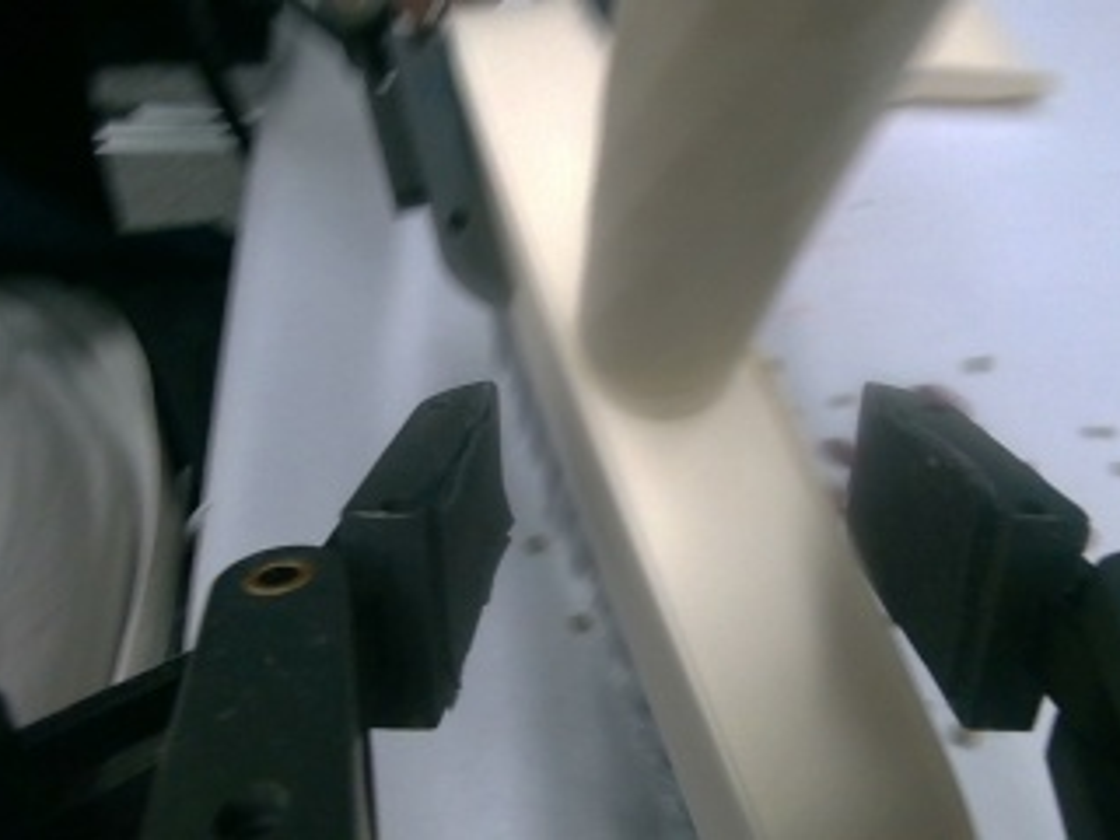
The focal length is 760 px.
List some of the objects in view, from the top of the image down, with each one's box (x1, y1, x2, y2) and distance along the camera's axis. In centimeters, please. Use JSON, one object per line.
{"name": "beige flat board", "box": [896, 0, 1054, 105], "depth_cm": 34.7}
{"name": "small brown crumb", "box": [914, 385, 973, 416], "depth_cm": 24.4}

